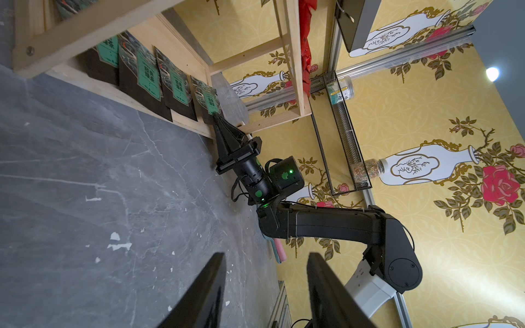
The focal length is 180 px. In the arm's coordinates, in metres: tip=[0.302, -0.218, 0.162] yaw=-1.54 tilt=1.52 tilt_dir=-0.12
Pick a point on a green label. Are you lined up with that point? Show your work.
Green label: at (148, 73)
Where the gripper would land, going straight down: (42, 302)
Error right in the picture: about -0.087 m (as if seen from straight overhead; perspective puts the point's pixel right of the landing spot)
Error up in the picture: about 0.203 m
Picture right, in the arm's axes = (cos(yaw), sin(yaw)) = (cos(-1.54), sin(-1.54)) = (0.031, -1.000)
Picture up, in the arm's axes = (-sin(yaw), cos(yaw)) = (1.000, 0.031)
Move = error right * picture right + error up * picture up = -0.087 * (0.031, -1.000) + 0.203 * (1.000, 0.031) = (0.200, 0.093) m
Target = tip + move = (0.302, -0.218) + (0.200, 0.093) = (0.502, -0.125) m
Length of the move = sqrt(0.200^2 + 0.093^2) = 0.221 m
Lined up (within 0.02 m)? 0.221 >= 0.02, so no
